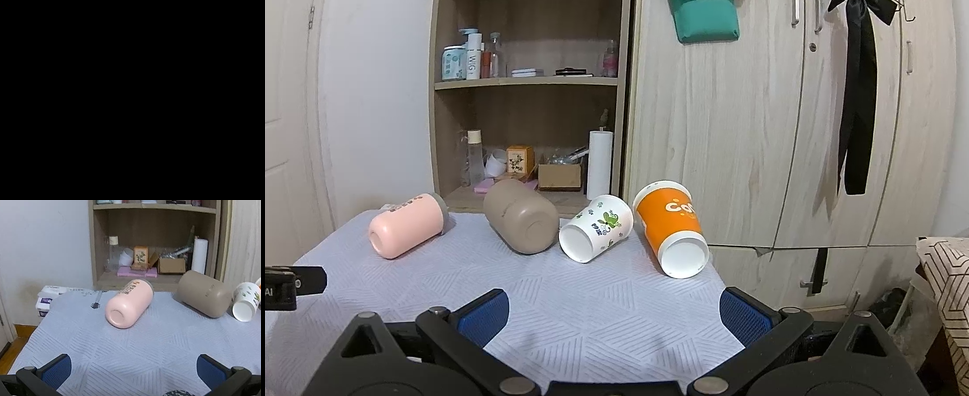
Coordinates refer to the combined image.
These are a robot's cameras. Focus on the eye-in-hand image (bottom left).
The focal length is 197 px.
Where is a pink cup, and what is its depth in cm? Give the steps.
Position in the image: (128, 307)
Opposite edges: (117, 292), (142, 314)
Span in the image = √((142 - 117)² + (314 - 292)²) = 33 px
Real span ≈ 5.9 cm
Depth = focal length · real span / span in the image = 197 · 5.9 / 33 = 35.2 cm
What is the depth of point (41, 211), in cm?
99.1
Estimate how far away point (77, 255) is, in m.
1.116
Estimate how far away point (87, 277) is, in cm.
118.1
